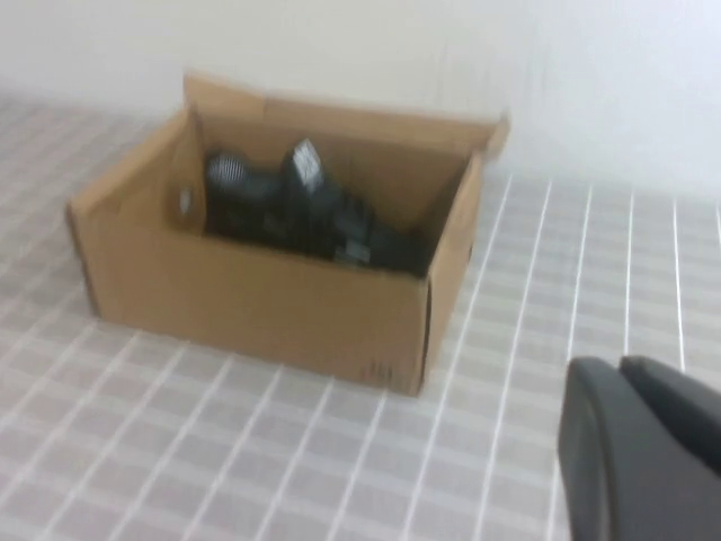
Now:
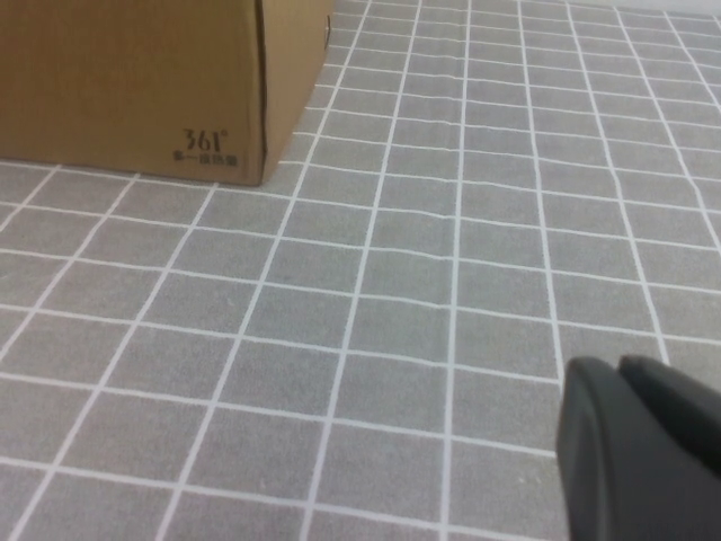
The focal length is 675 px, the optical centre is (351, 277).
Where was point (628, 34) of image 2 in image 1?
out of view
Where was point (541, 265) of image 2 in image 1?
hidden
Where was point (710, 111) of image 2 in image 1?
out of view
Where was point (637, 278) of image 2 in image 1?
hidden
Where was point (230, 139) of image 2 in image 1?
[400, 369]
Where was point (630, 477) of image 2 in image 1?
on the gripper
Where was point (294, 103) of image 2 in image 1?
[443, 325]
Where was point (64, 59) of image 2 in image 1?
[298, 316]
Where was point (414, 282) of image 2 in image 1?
[526, 494]
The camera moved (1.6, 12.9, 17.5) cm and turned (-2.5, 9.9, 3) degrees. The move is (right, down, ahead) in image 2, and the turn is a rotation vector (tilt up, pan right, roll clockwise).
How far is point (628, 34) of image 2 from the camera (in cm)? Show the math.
Match in image 1: out of view, so can't triangulate
Estimated depth ≈ 63.1 cm
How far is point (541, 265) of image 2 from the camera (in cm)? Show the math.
Match in image 1: hidden, so can't triangulate
Estimated depth ≈ 36.0 cm
